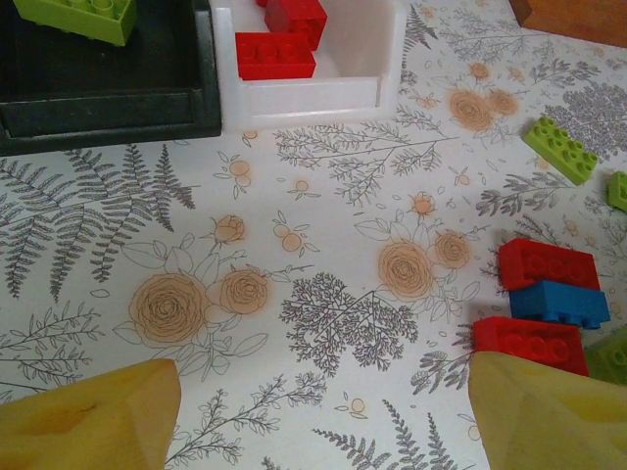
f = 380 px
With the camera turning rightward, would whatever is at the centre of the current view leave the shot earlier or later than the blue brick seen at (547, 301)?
earlier
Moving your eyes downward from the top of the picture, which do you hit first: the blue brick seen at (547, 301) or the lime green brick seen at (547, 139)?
the lime green brick
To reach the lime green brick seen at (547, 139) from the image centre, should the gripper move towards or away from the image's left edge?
away from
